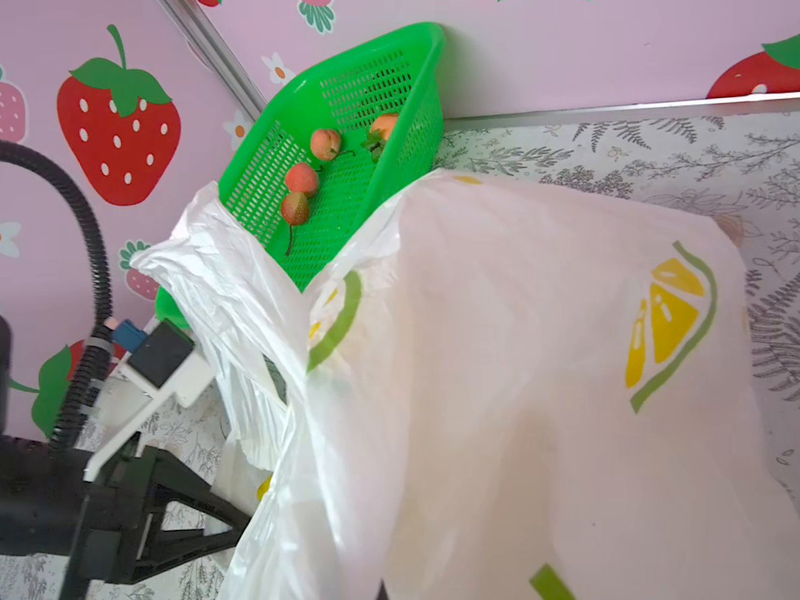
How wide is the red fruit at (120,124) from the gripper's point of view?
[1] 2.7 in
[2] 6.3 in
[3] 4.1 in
[2]
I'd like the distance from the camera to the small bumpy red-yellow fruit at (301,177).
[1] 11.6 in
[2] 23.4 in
[2]
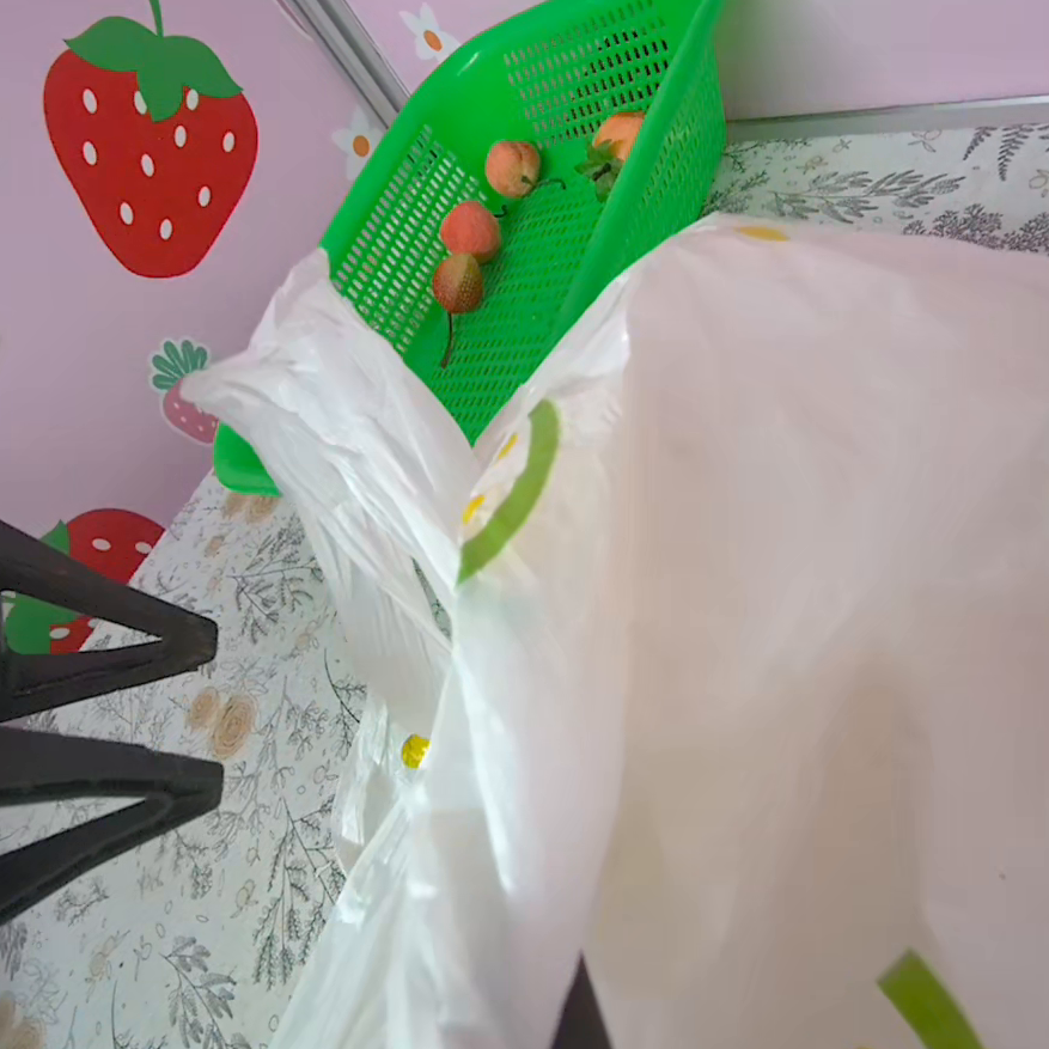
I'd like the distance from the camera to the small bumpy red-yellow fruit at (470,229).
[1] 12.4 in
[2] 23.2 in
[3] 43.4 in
[2]
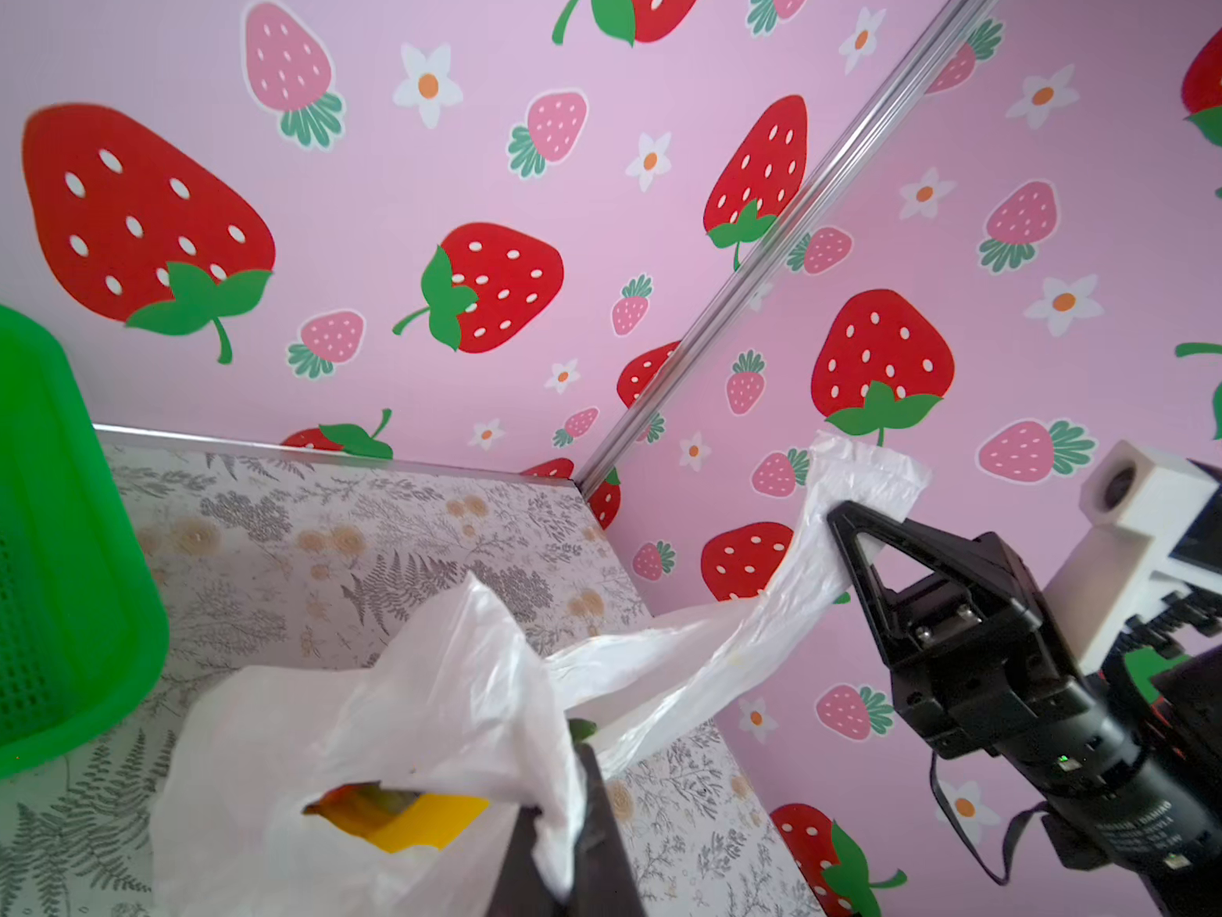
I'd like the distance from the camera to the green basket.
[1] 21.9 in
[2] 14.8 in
[2]
